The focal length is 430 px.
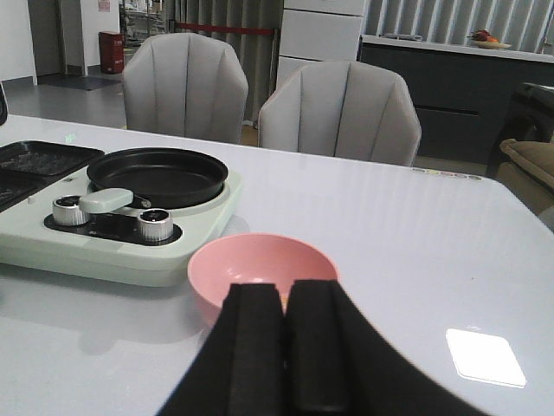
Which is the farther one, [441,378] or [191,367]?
[441,378]

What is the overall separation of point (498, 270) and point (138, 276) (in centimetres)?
42.6

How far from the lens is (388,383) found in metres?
0.07

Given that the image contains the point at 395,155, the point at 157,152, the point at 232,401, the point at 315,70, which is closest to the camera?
the point at 232,401

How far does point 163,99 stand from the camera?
1.74m

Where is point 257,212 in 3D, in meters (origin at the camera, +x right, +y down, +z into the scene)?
(-0.025, 0.021, 0.619)

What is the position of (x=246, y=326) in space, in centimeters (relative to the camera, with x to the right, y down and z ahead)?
(-0.6, 2.8, 9.3)

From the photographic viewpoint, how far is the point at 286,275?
421 mm

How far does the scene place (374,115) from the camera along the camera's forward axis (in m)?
1.28

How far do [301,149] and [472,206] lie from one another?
2.266ft

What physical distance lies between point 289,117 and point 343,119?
6.68 inches

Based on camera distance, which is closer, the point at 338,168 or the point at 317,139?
the point at 338,168

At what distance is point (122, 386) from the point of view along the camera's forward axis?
0.32 metres

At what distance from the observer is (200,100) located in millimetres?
1764

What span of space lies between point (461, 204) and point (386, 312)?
1.211 ft

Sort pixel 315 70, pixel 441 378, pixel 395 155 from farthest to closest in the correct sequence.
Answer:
pixel 315 70
pixel 395 155
pixel 441 378

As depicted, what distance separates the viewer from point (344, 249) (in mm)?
545

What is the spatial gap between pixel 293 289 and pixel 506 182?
1645 mm

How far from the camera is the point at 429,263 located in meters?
0.53

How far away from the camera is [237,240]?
42.0 centimetres

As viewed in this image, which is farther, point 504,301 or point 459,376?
point 504,301

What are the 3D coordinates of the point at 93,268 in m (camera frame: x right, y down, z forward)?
(-0.166, 0.064, 0.391)

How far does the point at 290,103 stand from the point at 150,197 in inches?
35.86
